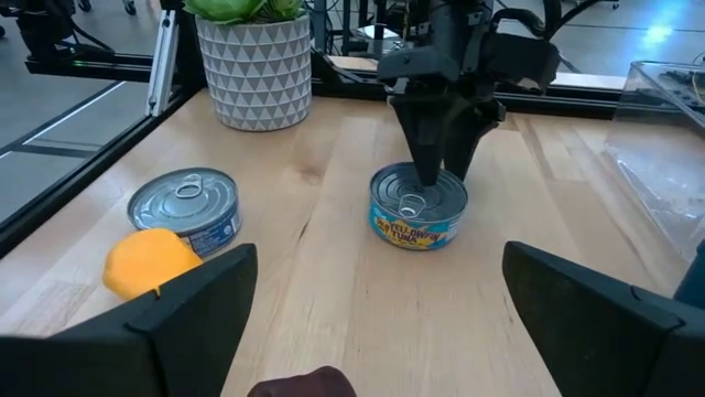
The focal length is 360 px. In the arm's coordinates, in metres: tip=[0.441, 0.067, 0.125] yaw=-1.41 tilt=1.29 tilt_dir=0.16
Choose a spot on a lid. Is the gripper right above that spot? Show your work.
Lid: pixel (419, 199)
Going straight down, the gripper lands: below the image
Offset right in the image ≈ 0.048 m
Offset up in the image ≈ 0.161 m
Image right, in the arm's axes = (cos(yaw), sin(yaw)) = (cos(-1.41), sin(-1.41)) = (0.160, -0.987)
Image up, in the arm's axes = (-sin(yaw), cos(yaw)) = (0.987, 0.160)
Move = offset right × image right + offset up × image up = 0.048 × (0.160, -0.987) + 0.161 × (0.987, 0.160) = (0.167, -0.022) m
Target = tip + move = (0.441, 0.067) + (0.167, -0.022) = (0.608, 0.045) m
Distance to move = √(0.167² + (-0.022)²) = 0.168 m
Lined up (within 0.02 m)? 0.168 ≥ 0.02, so no
